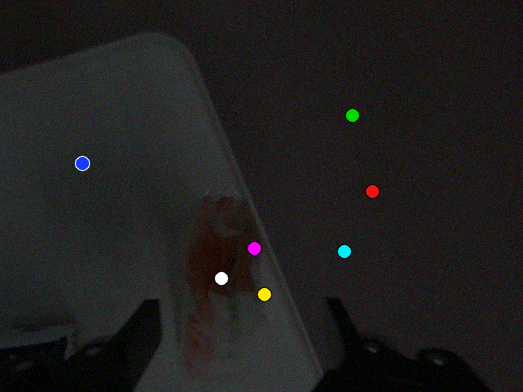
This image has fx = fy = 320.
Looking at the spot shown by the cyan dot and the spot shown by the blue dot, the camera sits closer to the spot shown by the blue dot.
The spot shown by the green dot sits 30.3 cm from the camera.
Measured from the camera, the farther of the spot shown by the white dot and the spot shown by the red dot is the spot shown by the red dot.
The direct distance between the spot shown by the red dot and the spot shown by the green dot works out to 7.6 cm.
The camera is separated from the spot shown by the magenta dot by 20.9 cm.
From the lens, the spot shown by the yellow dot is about 28.1 cm away.
